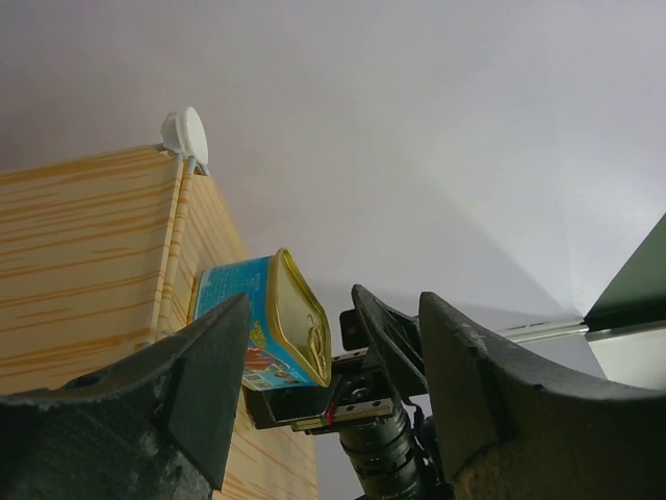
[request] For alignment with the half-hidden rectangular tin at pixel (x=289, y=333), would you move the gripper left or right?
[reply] left
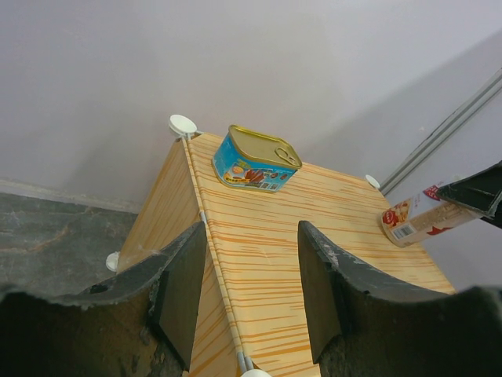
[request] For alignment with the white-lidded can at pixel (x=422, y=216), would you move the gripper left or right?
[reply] right
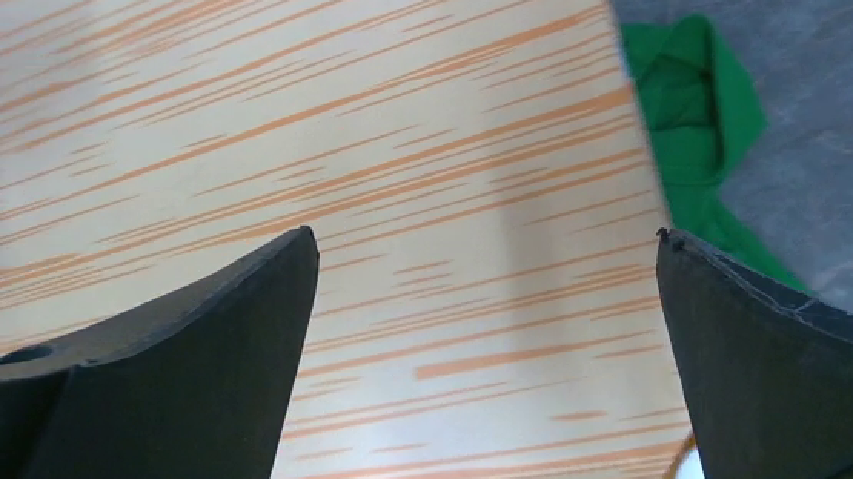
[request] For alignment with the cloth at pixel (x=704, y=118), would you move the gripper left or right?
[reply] right
